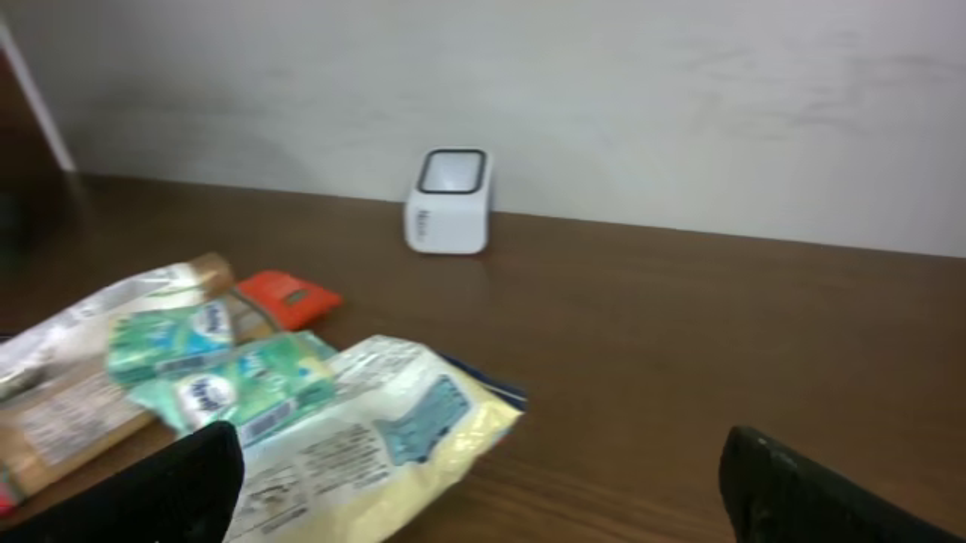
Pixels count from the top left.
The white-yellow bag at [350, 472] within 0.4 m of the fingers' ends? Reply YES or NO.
YES
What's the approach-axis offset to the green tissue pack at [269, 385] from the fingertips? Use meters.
0.151 m in the pointing direction.
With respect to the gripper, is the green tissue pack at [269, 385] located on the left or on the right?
My answer: left.
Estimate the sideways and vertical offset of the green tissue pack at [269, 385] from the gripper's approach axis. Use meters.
It's 0.119 m left and 0.103 m down.
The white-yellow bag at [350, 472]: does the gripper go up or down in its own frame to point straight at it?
Go down.
